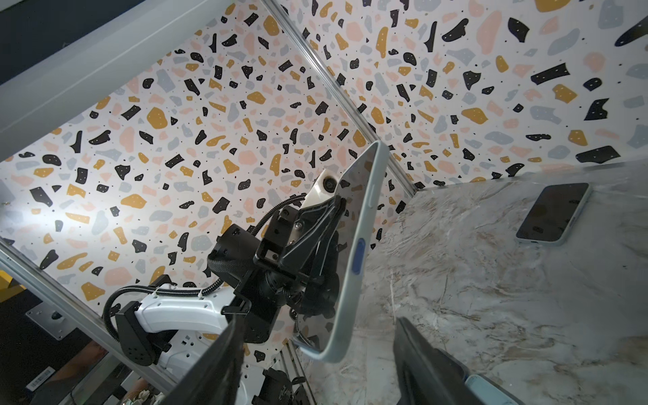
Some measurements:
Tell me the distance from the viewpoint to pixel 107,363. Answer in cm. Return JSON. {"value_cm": 68.7}
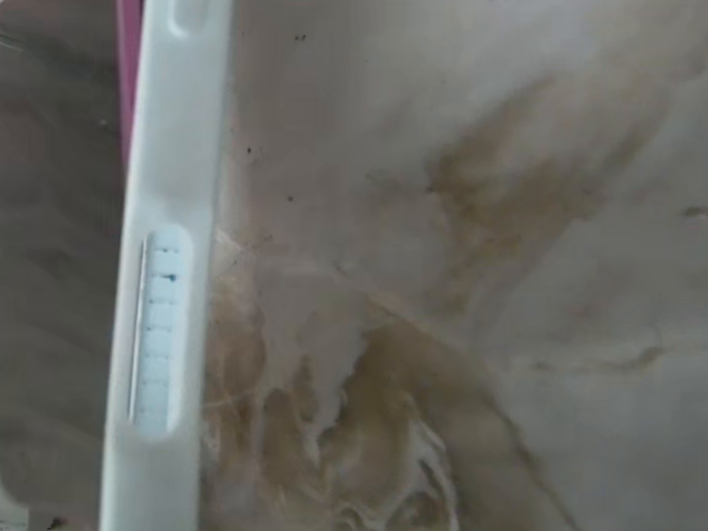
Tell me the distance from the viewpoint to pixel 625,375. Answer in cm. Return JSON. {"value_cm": 12.1}
